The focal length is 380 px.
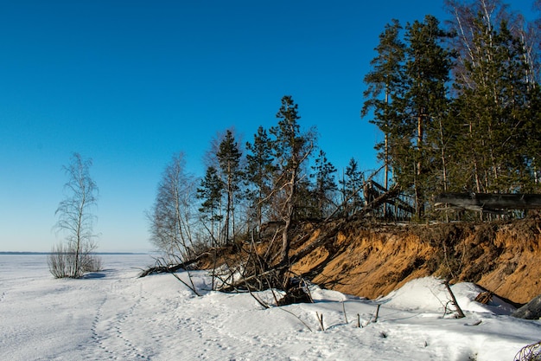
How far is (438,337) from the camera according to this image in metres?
5.54

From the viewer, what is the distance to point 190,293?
13.2m

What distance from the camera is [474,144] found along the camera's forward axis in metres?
12.0

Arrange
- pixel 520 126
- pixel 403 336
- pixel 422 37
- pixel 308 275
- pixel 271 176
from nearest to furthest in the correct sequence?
pixel 403 336 → pixel 520 126 → pixel 308 275 → pixel 422 37 → pixel 271 176

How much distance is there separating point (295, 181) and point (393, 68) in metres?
11.3

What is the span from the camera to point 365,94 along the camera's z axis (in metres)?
23.3

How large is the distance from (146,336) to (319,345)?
12.9 ft

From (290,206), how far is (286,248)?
1.54 meters

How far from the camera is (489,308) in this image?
7551 millimetres

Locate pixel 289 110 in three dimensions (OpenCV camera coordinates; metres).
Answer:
(1.24, -4.67, 25.42)

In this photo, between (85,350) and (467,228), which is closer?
(85,350)

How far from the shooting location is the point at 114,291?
16.7m

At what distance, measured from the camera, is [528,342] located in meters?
4.52

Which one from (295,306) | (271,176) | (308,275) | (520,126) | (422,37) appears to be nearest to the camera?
(295,306)

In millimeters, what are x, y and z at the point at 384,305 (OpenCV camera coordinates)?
(2861, 3133, 9586)

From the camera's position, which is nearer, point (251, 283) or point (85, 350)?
point (85, 350)

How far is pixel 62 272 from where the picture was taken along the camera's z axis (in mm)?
23875

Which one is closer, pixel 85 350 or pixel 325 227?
pixel 85 350

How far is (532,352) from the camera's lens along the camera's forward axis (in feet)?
13.0

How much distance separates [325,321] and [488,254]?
4.93 meters

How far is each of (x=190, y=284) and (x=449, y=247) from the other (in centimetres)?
1032

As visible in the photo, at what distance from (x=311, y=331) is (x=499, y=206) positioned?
14.5 feet

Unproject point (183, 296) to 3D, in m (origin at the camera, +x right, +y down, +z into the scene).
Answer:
(-2.96, 3.94, 12.97)
